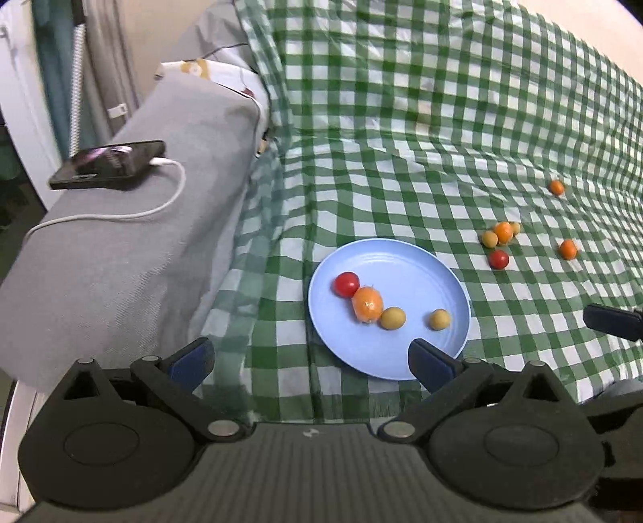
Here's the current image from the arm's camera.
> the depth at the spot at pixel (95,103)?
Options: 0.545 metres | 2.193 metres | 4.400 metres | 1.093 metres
0.545 metres
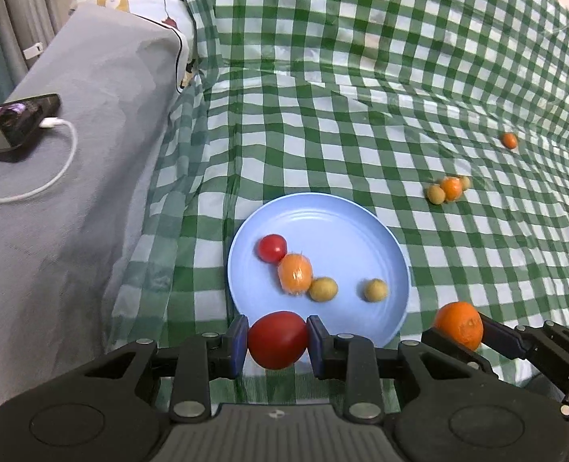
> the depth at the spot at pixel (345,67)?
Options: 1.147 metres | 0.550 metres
0.550 metres
